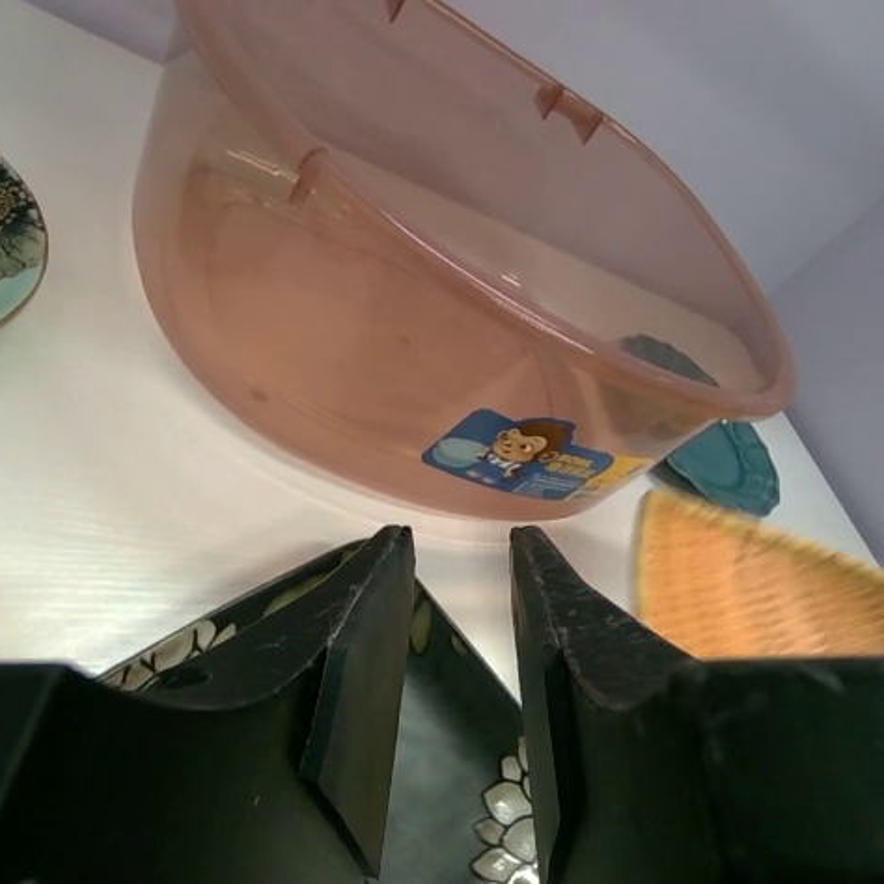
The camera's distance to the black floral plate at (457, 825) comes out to 29.9 centimeters.
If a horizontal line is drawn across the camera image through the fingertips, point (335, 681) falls below it.
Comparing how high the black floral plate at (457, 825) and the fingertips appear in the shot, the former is lower.
